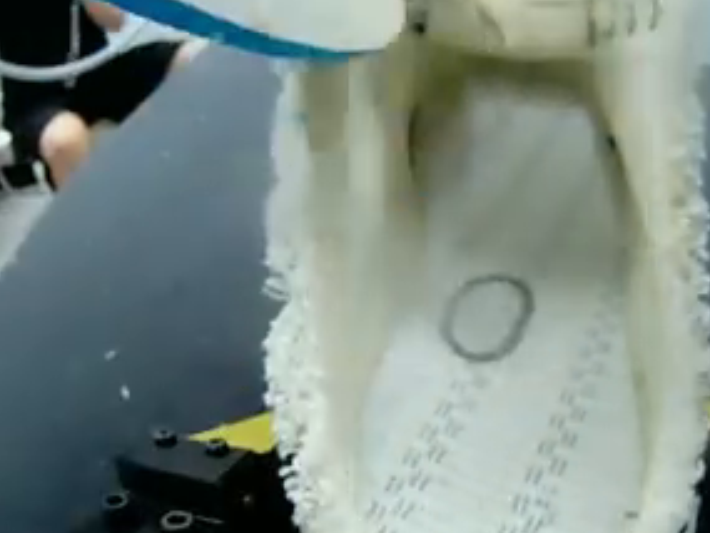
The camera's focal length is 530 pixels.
What is the depth value of the spot at pixel (x=168, y=462)? Say it as you would aloud.
Answer:
eighty-two millimetres
Depth to the spot at pixel (x=489, y=362), please. Say it as you would aloud.
Answer:
one hundred twenty-five millimetres
If you stretched a string from the spot at pixel (x=489, y=362) straight to the spot at pixel (x=663, y=459), how long would it be? Say it as you would aloud.
Answer:
sixty-six millimetres
Tell me the distance from the viewpoint to the spot at pixel (x=257, y=290). Say it as you would aloud.
Answer:
one hundred seventy-three millimetres
